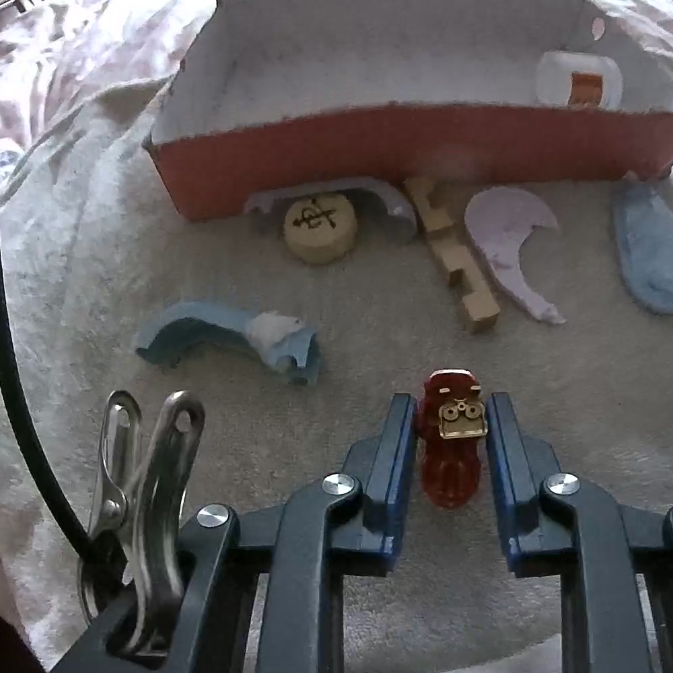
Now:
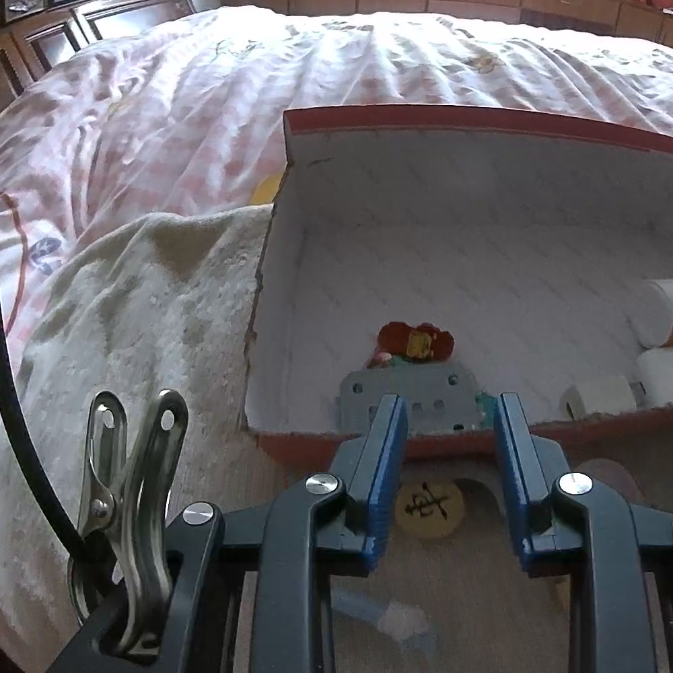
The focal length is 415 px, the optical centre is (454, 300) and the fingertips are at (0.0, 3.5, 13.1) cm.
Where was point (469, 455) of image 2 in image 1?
[365, 171]
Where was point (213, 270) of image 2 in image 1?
[150, 111]
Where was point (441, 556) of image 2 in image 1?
[330, 278]
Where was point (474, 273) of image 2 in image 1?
[383, 71]
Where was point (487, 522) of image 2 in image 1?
[383, 245]
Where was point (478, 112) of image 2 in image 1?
out of view
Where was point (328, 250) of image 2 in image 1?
[254, 75]
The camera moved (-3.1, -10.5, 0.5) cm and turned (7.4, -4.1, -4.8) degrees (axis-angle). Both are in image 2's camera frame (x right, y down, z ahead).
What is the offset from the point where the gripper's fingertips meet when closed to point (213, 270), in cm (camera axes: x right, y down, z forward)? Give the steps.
In image 1: (150, 111)
Lens distortion: too large to triangulate
Estimated depth: about 24.3 cm
Right of the camera: about -16.1 cm
Down from the camera: about -2.0 cm
From the fingertips = (right, down, depth) - fingertips = (-16.1, -2.0, 24.3) - (0.0, 3.5, 13.1) = (-16.1, -5.5, 11.2) cm
Between the fingers? no
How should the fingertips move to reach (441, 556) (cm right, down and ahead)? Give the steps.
In image 1: (330, 278)
Lens distortion: too large to triangulate
Estimated depth: about 15.9 cm
Right of the camera: about -0.6 cm
Down from the camera: about 11.4 cm
From the fingertips = (right, down, depth) - fingertips = (-0.6, 11.4, 15.9) - (0.0, 3.5, 13.1) = (-0.6, 7.9, 2.8) cm
Between the fingers? no
